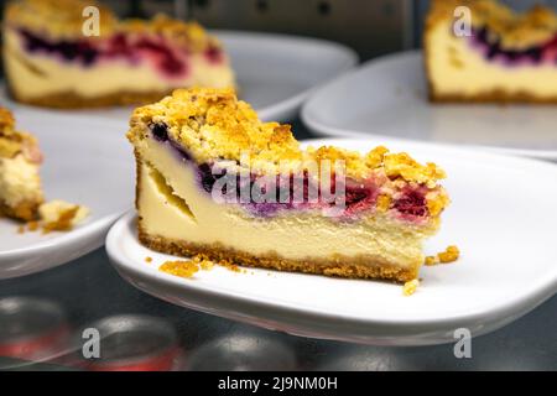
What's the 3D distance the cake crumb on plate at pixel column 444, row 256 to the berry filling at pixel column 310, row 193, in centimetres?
My estimate is 5.6cm.

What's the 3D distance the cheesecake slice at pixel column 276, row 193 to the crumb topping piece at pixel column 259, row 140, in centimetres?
My estimate is 2.3cm.

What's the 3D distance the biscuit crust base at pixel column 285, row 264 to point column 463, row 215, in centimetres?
My estimate is 7.5cm.

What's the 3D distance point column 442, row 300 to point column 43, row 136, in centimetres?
My estimate is 25.8cm.

